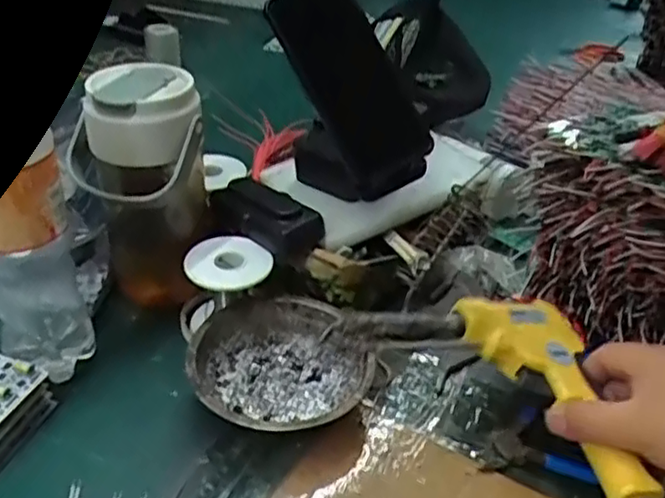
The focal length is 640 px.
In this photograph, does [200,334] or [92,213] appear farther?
[92,213]

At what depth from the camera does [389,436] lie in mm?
441

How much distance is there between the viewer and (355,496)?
39.8 cm

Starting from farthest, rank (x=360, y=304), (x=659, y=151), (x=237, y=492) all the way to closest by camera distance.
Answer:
(x=360, y=304) > (x=659, y=151) > (x=237, y=492)

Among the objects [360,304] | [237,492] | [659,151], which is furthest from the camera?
[360,304]

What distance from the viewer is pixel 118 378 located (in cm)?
48.3

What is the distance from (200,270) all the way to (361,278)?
4.84 inches

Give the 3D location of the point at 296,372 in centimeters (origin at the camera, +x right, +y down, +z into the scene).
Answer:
(-2.6, 9.0, 47.0)

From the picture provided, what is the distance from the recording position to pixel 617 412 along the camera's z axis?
37.2cm

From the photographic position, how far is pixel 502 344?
419 mm

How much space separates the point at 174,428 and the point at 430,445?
17.5 centimetres

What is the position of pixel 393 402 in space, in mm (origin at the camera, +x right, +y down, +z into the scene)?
(44, 111, 467)

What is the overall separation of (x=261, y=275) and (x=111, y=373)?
136 mm

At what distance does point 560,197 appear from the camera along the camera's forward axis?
517 millimetres

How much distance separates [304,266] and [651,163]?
26.3 cm

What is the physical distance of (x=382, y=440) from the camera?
0.437m

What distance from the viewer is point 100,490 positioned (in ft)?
1.278

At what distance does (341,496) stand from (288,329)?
5.84 inches

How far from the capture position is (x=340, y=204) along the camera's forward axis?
21.36 inches

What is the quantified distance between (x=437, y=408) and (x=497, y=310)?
88 mm

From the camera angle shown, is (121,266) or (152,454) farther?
(121,266)

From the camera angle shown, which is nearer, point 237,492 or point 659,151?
point 237,492

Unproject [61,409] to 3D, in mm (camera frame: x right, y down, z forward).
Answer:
(-193, 115, 458)
